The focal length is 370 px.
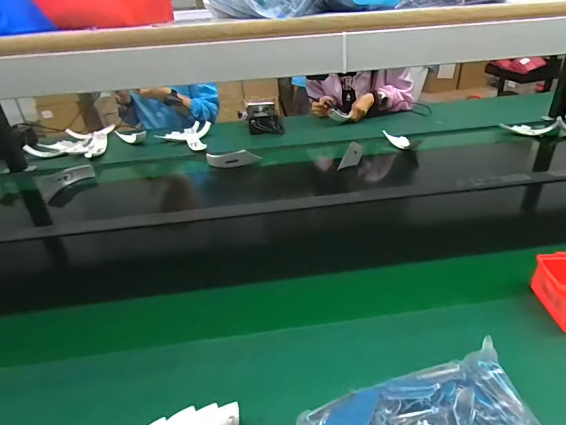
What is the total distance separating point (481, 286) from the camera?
0.666 metres

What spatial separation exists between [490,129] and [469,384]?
4.298 ft

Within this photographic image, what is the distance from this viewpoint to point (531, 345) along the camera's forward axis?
59.9cm

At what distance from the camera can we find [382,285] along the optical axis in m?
0.708

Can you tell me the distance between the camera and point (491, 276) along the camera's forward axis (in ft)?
2.177

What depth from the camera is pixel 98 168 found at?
52.67 inches

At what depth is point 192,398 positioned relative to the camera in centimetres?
51.4

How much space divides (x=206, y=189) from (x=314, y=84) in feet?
2.199

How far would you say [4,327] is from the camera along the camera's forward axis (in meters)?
0.770

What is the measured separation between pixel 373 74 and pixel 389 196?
2.239 feet

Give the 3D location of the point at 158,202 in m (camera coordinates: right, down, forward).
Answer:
(-0.554, -0.043, 1.678)

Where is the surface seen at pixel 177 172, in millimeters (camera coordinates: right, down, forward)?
(-450, -173, 1608)

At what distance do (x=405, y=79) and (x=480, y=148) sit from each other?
411 mm

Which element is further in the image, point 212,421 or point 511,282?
point 511,282

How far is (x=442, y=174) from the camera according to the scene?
5.205 ft

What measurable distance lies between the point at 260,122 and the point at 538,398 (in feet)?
3.766

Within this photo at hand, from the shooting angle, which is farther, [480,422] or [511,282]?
[511,282]

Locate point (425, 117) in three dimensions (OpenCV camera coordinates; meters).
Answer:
(0.580, -0.386, 1.492)

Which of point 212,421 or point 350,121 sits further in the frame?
point 350,121

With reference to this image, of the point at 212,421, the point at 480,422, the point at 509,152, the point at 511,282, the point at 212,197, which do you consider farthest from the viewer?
the point at 212,197

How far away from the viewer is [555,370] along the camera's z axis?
58.3cm

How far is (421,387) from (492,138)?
1330mm

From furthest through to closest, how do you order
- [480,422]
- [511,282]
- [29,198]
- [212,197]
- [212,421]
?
[212,197] > [29,198] > [511,282] > [212,421] > [480,422]
